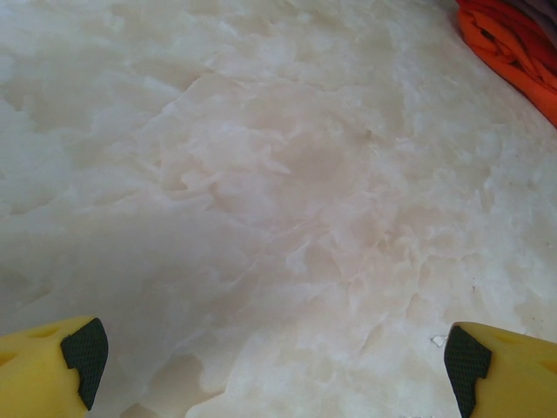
| the spot at pixel x=157, y=391 distance from lens | 15.5 cm. |
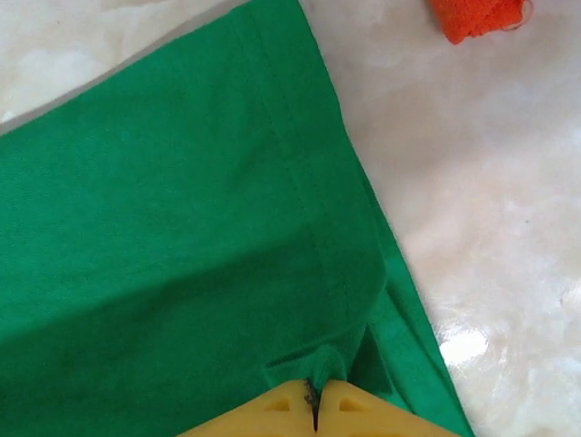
| the spot at pixel x=242, y=261 distance from lens | 14.6 cm. |
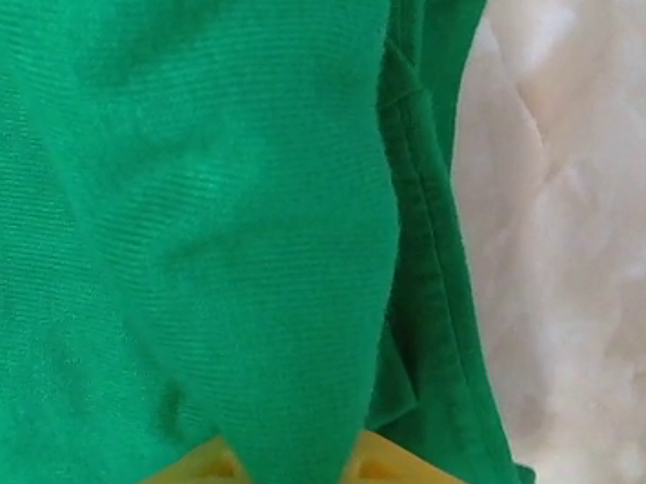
| the spot at pixel x=568, y=153 distance from lens | 21.2 cm. |
